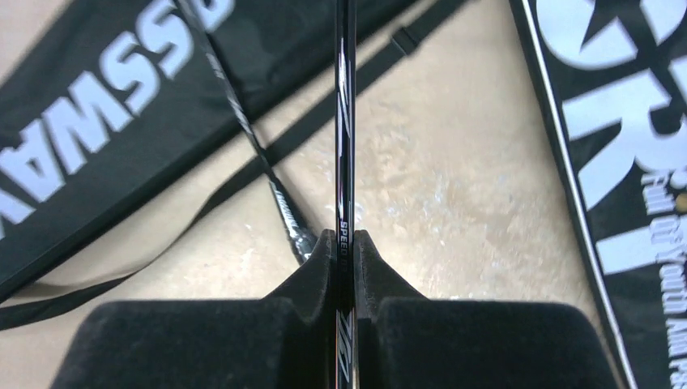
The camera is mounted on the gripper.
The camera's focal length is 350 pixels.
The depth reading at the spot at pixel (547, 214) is 11.9 inches.
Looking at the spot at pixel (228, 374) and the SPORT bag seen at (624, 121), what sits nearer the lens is the spot at pixel (228, 374).
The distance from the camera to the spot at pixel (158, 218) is 12.0 inches.
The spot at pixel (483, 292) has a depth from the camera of 12.3 inches.
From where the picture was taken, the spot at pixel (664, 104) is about 10.1 inches away.
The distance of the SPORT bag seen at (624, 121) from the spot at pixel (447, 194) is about 5.5 inches.
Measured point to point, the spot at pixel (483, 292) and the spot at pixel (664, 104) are 7.8 inches apart.
